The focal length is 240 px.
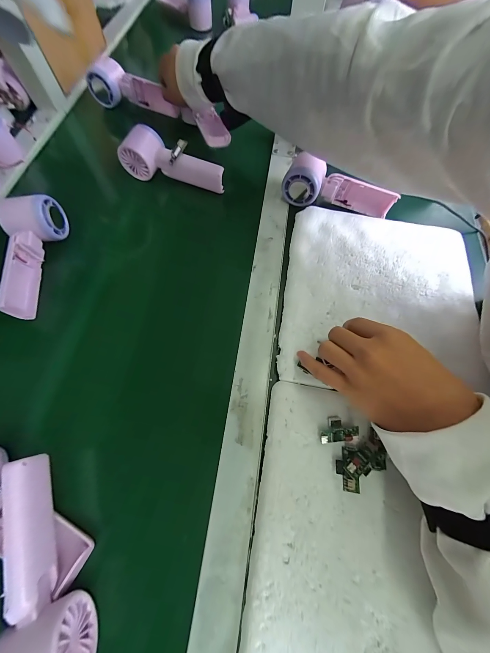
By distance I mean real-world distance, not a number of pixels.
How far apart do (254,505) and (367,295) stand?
0.275m

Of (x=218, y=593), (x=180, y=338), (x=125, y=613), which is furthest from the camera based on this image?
(x=180, y=338)

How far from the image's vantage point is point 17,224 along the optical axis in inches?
12.07

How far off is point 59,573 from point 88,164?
63.7cm

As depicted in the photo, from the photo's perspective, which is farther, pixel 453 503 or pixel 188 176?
pixel 188 176

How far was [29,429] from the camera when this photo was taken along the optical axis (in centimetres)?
33.9

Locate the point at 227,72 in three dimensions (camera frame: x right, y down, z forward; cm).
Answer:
(-2.2, -31.2, 29.7)

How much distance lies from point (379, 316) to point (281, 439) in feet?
0.631

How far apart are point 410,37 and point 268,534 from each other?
0.420 m

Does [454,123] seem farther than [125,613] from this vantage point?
No

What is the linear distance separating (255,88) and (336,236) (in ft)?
0.664

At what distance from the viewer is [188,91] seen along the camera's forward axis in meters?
0.354

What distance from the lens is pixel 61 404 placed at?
38.7cm

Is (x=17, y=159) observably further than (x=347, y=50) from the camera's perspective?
Yes

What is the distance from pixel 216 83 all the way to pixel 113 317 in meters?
0.489

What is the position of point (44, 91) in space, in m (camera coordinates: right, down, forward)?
(-0.343, -0.401, 0.413)

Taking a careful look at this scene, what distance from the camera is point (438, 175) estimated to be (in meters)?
0.223

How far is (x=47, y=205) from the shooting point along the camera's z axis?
31.9 centimetres

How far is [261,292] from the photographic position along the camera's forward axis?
12.80 inches

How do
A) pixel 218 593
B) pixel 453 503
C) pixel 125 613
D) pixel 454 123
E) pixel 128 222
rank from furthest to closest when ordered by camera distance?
pixel 128 222, pixel 125 613, pixel 218 593, pixel 454 123, pixel 453 503

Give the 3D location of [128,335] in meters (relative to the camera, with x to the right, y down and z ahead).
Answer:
(-0.288, 0.022, 0.595)

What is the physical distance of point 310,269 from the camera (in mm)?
331

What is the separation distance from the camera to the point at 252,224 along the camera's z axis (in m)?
0.531
